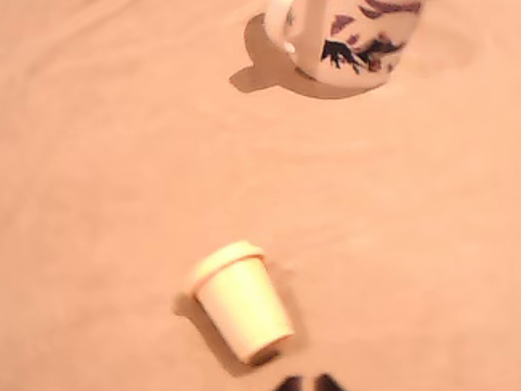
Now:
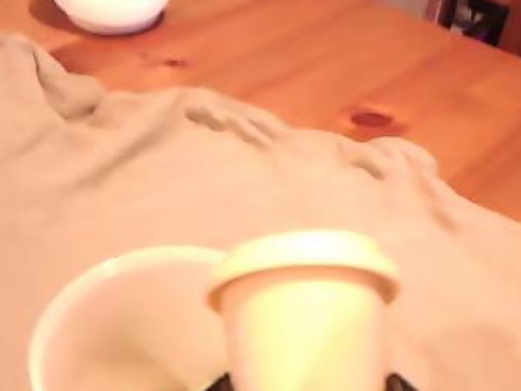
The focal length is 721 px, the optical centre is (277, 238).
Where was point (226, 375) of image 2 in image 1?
moved
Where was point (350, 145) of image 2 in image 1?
out of view
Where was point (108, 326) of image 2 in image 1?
out of view
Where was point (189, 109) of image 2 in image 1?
out of view
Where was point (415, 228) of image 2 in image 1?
out of view
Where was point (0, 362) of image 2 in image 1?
out of view
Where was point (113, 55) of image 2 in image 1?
out of view
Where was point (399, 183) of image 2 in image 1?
out of view
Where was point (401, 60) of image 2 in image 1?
out of view
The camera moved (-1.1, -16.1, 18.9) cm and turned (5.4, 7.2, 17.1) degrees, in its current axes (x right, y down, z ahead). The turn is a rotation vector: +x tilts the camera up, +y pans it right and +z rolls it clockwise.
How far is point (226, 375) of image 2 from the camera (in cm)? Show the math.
Match in image 1: it moved, so can't triangulate
Estimated depth ≈ 12.9 cm
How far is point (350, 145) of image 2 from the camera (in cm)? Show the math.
Match in image 1: out of view, so can't triangulate
Estimated depth ≈ 40.5 cm
